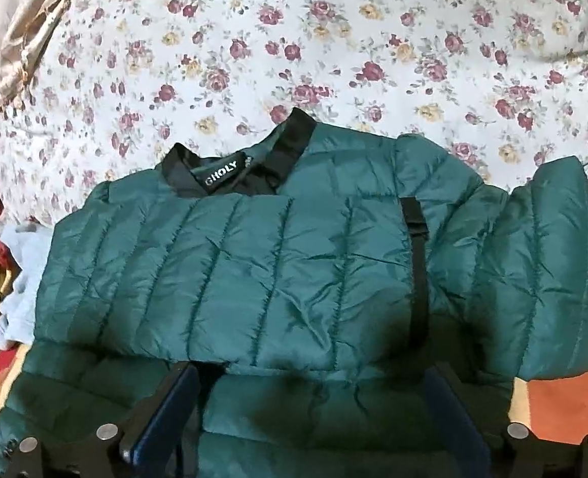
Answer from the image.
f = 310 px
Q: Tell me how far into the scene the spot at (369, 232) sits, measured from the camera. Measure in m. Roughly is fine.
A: 0.22
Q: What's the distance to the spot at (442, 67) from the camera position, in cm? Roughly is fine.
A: 30
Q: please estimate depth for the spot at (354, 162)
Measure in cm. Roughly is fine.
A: 28
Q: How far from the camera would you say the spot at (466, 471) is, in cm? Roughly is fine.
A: 6
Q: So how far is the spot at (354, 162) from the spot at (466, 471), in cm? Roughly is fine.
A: 25
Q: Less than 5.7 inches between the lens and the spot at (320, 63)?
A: no
